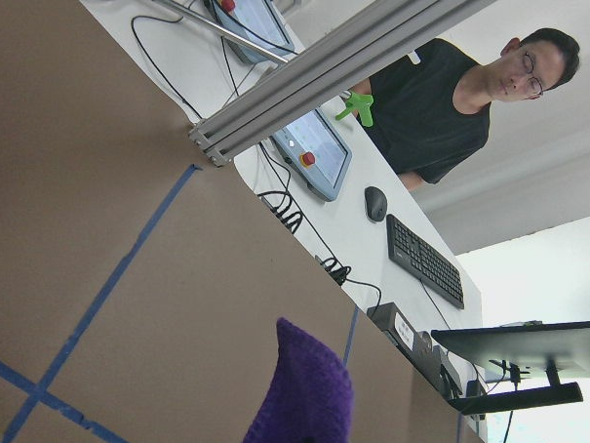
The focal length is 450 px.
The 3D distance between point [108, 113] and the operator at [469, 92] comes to 1232 mm.
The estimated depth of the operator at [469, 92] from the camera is 1460 mm.
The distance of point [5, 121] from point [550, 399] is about 1127 mm.
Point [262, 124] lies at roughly 597 mm from the camera.
